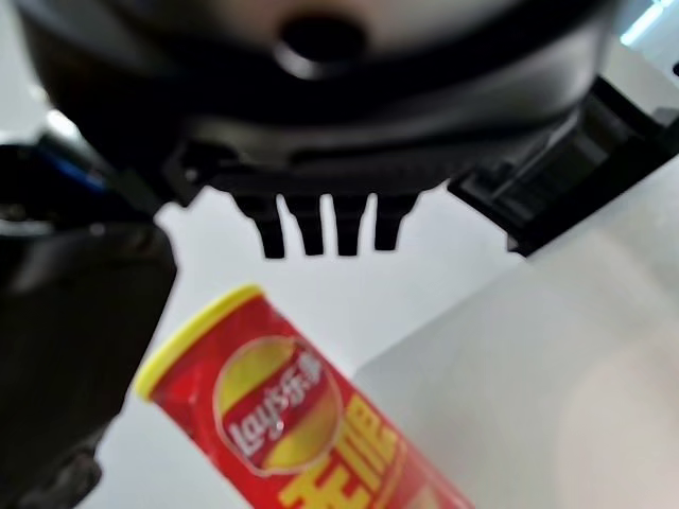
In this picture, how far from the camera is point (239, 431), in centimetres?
The distance from the camera to point (239, 431) is 12.6 cm.
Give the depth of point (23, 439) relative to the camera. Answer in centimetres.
The z-distance from the camera to point (23, 439) is 6.1 cm.
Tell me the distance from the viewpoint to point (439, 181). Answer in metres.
From where the picture was taken, point (439, 181) is about 0.078 m away.
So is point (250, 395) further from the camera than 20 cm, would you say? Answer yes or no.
No.
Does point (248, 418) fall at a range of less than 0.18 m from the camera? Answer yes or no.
Yes.
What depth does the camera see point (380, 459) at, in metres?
In camera coordinates, point (380, 459) has a depth of 0.129 m.
